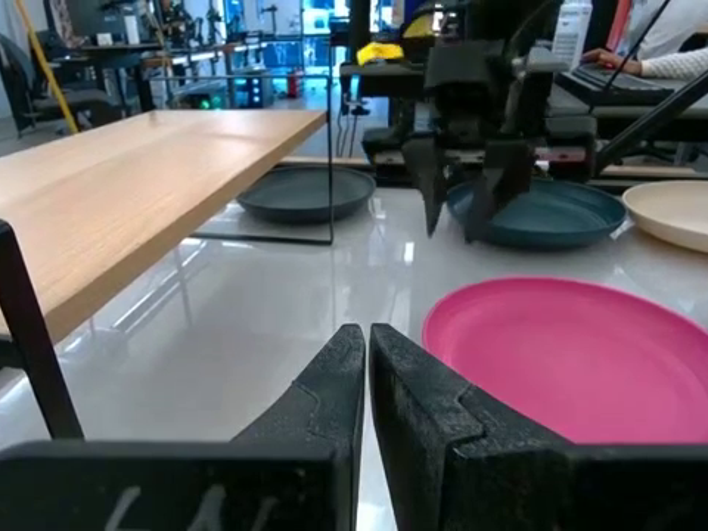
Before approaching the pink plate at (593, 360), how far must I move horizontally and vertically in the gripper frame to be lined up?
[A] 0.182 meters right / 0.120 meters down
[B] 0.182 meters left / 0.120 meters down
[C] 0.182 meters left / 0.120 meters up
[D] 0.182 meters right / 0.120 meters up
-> [A]
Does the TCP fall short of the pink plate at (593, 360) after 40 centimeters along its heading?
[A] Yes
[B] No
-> [B]
